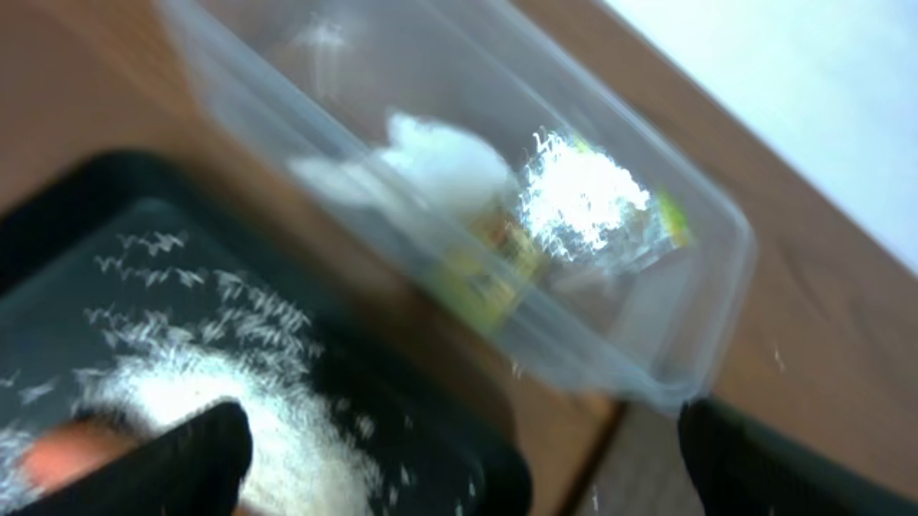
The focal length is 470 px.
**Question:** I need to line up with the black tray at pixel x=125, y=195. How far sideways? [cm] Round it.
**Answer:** About 18cm left, I think.

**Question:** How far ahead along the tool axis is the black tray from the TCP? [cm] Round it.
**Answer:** Around 16cm to go.

